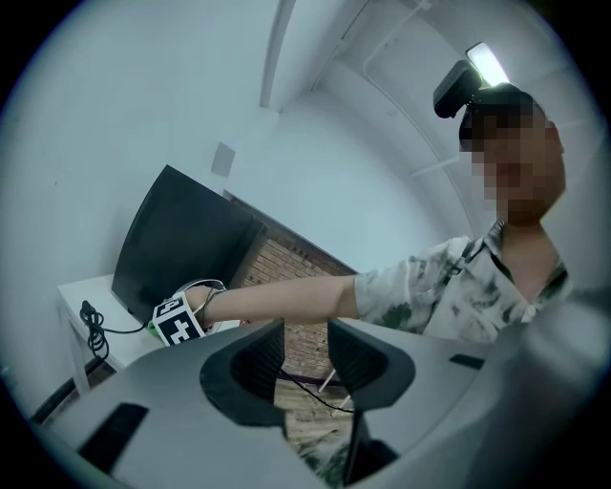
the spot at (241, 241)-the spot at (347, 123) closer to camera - The spot at (241, 241)
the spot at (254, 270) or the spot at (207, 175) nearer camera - The spot at (207, 175)
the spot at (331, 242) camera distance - 130 centimeters
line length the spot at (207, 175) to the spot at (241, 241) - 96 centimeters
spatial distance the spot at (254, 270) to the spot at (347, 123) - 195 centimeters
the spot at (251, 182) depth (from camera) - 106 centimeters
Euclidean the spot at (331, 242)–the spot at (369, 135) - 154 centimeters
